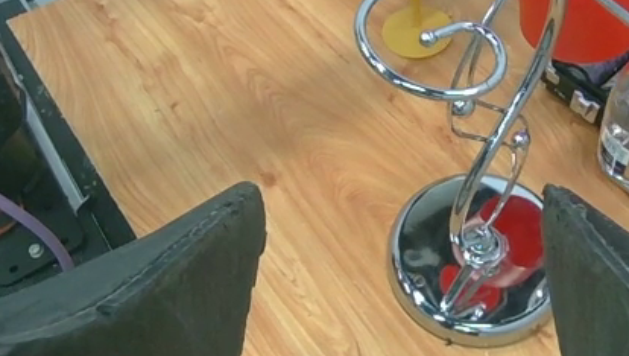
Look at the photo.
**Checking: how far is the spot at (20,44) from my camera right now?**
72.8 centimetres.

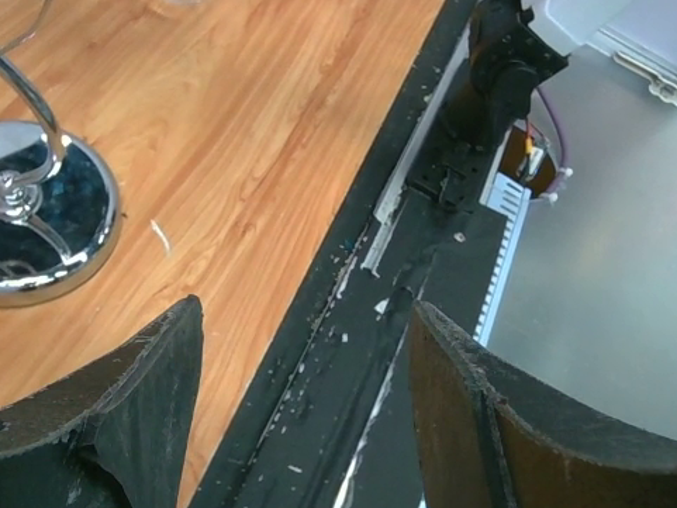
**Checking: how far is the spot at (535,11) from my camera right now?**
47.1 centimetres.

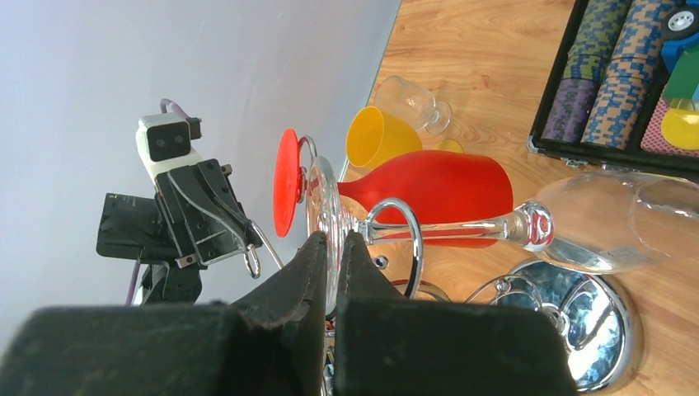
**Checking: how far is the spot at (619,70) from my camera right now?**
34.2 centimetres.

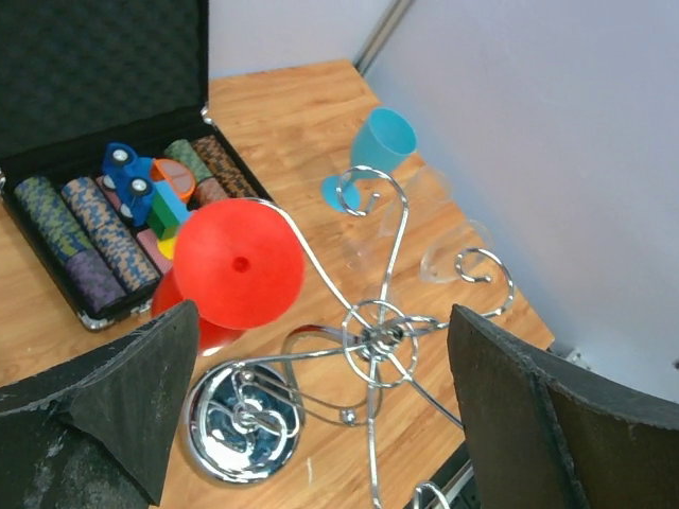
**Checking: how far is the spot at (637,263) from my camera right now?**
75.3 centimetres.

